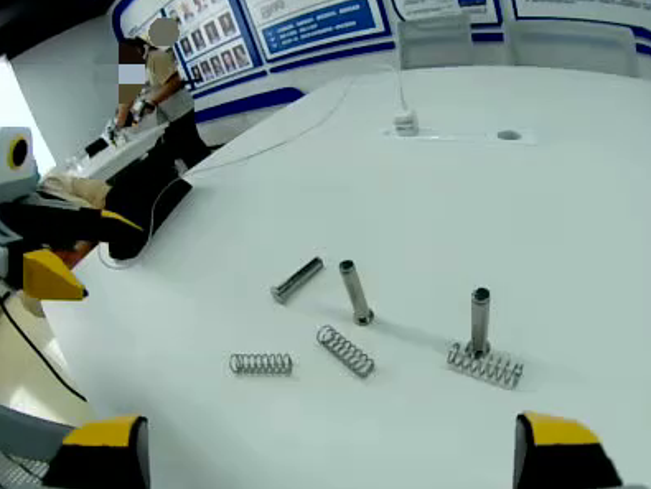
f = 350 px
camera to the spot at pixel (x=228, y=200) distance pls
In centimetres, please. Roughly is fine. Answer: 56 cm
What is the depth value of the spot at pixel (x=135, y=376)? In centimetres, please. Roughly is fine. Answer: 30 cm
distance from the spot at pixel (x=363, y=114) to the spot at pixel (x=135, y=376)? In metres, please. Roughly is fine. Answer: 0.66 m
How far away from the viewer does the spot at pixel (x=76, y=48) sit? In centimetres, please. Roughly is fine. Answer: 309 cm
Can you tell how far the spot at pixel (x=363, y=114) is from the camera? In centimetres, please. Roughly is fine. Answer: 73 cm
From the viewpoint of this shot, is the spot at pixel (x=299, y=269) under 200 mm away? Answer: No
